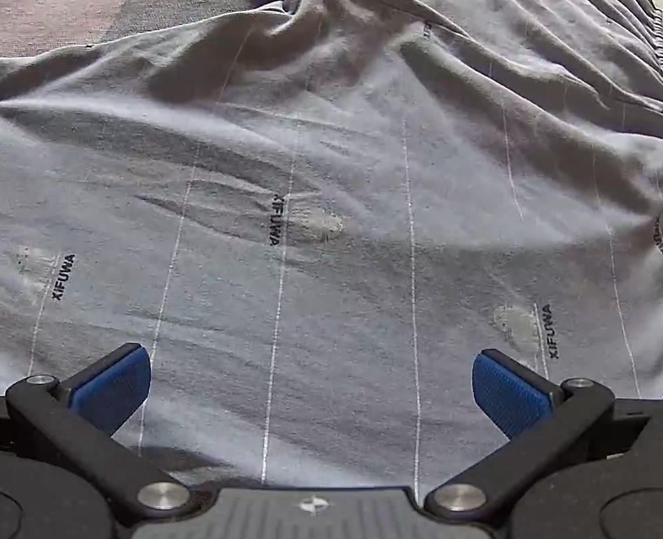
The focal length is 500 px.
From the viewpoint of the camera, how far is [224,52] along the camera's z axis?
0.204 metres

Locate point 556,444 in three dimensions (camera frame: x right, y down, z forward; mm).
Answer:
(35, 28, 69)

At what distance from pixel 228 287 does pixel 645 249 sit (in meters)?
0.183

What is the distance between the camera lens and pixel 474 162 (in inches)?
8.14

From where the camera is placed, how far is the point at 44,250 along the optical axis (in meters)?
0.173

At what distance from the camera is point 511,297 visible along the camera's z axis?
0.613 ft

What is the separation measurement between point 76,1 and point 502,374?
0.280 m

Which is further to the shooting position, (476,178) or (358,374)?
(476,178)

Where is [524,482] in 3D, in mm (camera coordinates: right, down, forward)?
(27, 30, 62)

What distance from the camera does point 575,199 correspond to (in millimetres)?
205

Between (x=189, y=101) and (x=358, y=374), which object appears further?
(x=189, y=101)

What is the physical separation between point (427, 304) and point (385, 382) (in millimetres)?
33

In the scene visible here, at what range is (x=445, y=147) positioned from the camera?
207 mm

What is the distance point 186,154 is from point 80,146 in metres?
0.049

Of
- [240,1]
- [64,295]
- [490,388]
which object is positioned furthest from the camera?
[240,1]

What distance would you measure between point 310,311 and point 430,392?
0.051 meters

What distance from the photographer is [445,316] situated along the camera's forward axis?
18.2 cm

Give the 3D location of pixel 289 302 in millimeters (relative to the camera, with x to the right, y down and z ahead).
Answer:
(-15, 12, 177)

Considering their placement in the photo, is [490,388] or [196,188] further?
[196,188]

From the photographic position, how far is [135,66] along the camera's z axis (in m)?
0.205

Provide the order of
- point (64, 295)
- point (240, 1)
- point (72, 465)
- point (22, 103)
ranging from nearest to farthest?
1. point (72, 465)
2. point (64, 295)
3. point (22, 103)
4. point (240, 1)

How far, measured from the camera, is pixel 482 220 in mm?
196

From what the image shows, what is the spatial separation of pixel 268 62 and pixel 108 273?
11.3 centimetres
